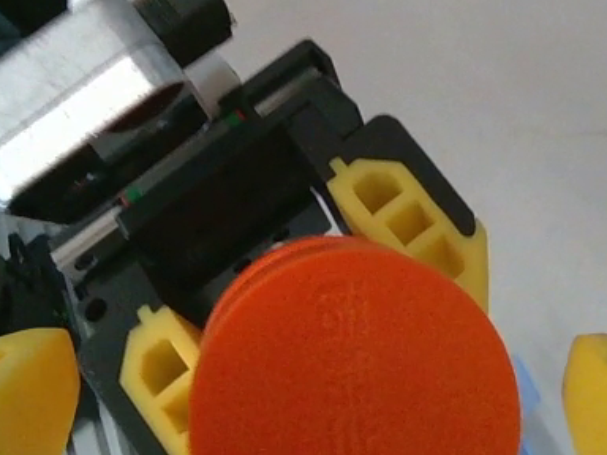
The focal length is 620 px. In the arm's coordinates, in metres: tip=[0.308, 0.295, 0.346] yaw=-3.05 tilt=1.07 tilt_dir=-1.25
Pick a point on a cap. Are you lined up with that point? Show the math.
Cap: at (354, 379)
Going straight down, the gripper lands at: (320, 360)
Offset right in the picture ~ 0.006 m
Offset up in the picture ~ -0.004 m
Picture right, in the arm's axes = (cos(yaw), sin(yaw)) = (cos(-3.05), sin(-3.05)) = (-0.996, -0.091)
Picture up, in the arm's axes = (-sin(yaw), cos(yaw)) = (0.091, -0.996)
Move = offset right * picture right + offset up * picture up = 0.006 * (-0.996, -0.091) + (-0.004) * (0.091, -0.996) = (-0.006, 0.003) m
Target = tip + move = (0.308, 0.295) + (-0.006, 0.003) = (0.302, 0.298) m
Distance to move = sqrt((-0.006)**2 + 0.003**2) = 0.007 m
Lined up (within 0.02 m)? 0.007 < 0.02, so yes
